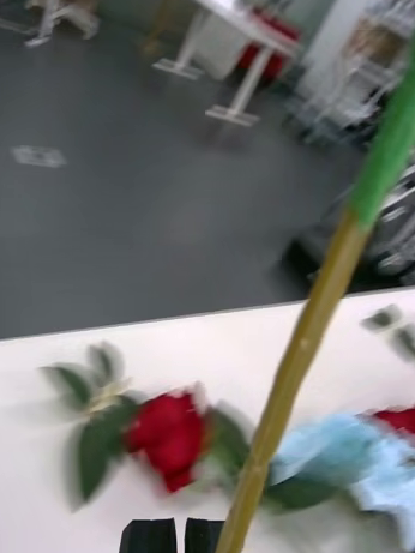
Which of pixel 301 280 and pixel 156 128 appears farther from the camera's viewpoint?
pixel 156 128

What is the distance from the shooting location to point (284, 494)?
0.42 m

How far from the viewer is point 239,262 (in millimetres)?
2537

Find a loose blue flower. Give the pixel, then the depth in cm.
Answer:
(354,461), 44.3 cm

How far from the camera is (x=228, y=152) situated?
12.695 ft

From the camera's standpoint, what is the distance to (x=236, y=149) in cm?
404.5

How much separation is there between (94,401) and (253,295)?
1.91m

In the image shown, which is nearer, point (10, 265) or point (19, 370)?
point (19, 370)

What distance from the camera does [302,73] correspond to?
650.3 cm

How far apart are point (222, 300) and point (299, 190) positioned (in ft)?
6.58

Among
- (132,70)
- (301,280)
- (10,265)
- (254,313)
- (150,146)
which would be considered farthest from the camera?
(132,70)

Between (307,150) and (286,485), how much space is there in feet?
16.05

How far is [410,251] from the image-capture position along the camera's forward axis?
2112mm

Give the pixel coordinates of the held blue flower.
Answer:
(295,395)

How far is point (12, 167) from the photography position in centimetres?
229.3

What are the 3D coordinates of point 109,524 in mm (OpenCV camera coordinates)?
(-79, 201, 366)

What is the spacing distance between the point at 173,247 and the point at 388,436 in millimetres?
1965

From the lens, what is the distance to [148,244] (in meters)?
2.29

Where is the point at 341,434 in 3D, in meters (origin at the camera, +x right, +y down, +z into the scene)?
(0.129, 0.153, 0.453)
